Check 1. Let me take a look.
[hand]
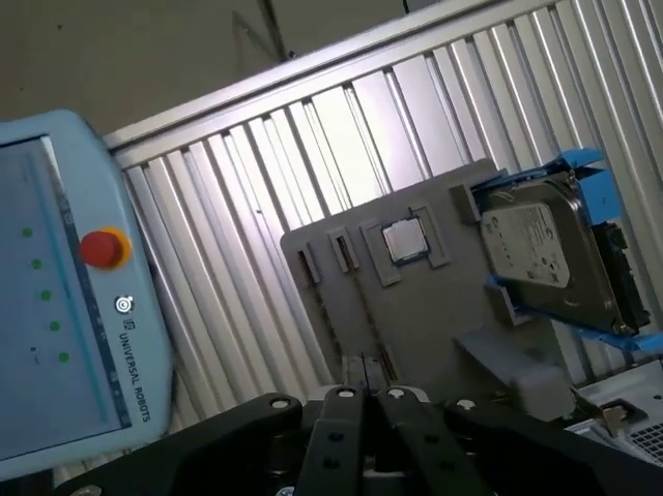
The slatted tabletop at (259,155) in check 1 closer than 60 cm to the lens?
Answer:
Yes
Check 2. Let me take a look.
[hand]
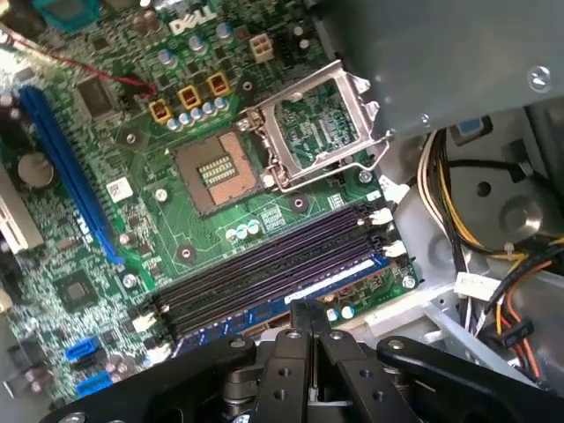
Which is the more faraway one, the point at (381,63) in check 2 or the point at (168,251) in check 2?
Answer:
The point at (168,251) in check 2
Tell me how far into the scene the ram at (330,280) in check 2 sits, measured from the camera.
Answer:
19.2 cm
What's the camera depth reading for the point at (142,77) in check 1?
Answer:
114.7 cm
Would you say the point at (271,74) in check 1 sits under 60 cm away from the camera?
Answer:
Yes
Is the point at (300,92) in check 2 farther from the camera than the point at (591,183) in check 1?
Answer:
No
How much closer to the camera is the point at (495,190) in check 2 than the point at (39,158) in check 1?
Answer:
11.7 cm
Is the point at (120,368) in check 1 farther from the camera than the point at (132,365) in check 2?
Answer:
Yes
